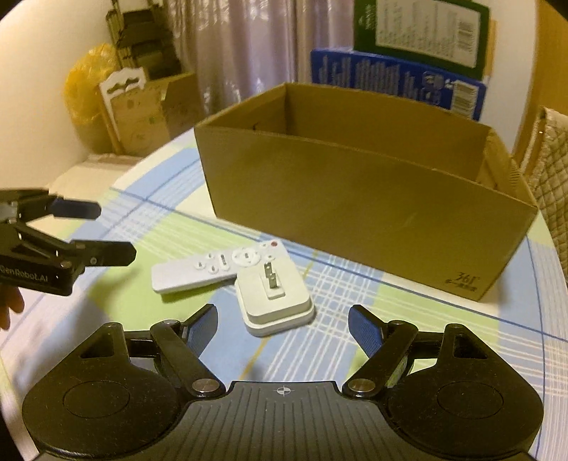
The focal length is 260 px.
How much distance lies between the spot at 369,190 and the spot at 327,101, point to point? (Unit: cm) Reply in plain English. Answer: The vector from the spot at 369,190 to the spot at 327,101 has a length of 23.7cm.
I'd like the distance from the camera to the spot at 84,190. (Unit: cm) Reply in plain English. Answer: The estimated depth of the spot at 84,190 from the camera is 99.5cm.
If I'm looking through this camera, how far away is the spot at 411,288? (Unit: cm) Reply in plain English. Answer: In camera coordinates, the spot at 411,288 has a depth of 25.0cm.
